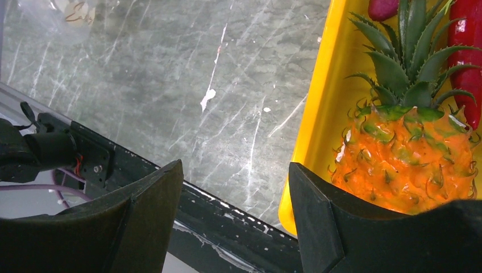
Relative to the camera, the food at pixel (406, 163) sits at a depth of 15.8 cm.
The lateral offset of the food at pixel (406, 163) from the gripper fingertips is 11.0 cm right.
